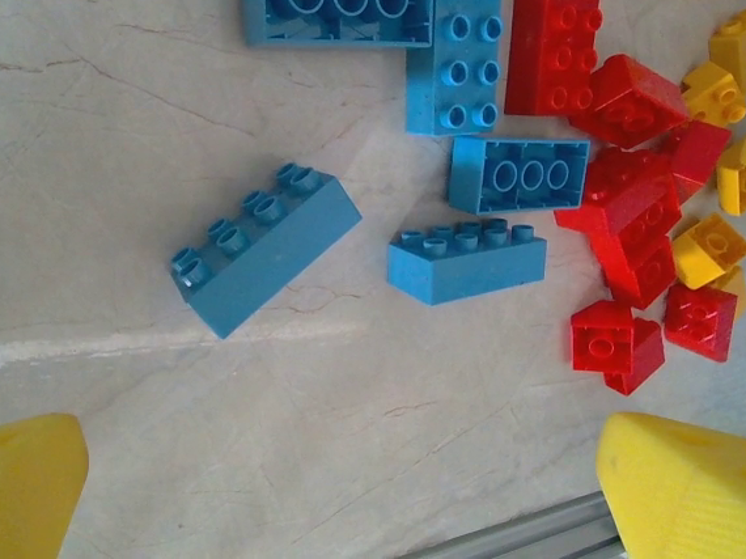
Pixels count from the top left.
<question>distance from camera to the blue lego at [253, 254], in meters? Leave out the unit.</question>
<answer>0.165</answer>
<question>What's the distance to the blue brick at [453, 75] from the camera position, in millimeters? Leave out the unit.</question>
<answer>197</answer>
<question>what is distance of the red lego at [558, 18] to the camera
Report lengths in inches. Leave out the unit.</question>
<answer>8.2</answer>
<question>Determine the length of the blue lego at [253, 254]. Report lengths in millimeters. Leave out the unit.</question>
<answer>62</answer>
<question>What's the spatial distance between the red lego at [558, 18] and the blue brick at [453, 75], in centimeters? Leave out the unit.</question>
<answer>5.4</answer>
